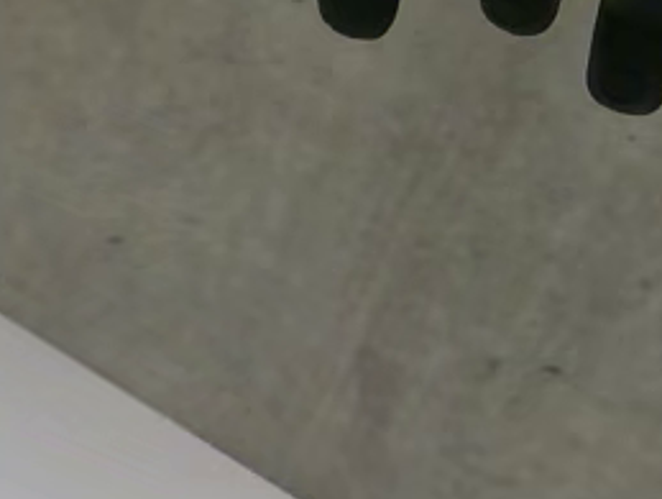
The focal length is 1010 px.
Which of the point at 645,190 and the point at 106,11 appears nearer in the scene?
the point at 645,190

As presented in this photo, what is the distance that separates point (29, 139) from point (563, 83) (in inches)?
16.73

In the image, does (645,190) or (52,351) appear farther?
(52,351)

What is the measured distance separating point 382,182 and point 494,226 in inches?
3.34

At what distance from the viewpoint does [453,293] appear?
679 millimetres

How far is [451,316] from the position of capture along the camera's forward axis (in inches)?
26.72

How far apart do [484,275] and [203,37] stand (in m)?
0.276

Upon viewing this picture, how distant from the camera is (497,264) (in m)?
0.668

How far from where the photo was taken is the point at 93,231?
79.8 cm

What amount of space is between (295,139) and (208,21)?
114mm

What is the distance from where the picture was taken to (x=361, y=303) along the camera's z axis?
2.312 feet

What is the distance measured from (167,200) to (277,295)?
4.59 inches

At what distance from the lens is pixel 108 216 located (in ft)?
2.596

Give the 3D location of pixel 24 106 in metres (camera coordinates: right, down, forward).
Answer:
(-0.247, -0.114, 0.829)

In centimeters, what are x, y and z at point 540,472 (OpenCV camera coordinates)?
(13.7, 14.6, 64.9)

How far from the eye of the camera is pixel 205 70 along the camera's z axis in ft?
2.501

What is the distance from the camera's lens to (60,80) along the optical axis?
32.12 inches

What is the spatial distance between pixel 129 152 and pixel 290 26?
158 millimetres

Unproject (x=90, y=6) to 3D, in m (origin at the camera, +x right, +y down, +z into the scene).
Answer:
(-0.186, -0.186, 0.807)

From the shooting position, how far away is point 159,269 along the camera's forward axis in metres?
0.771
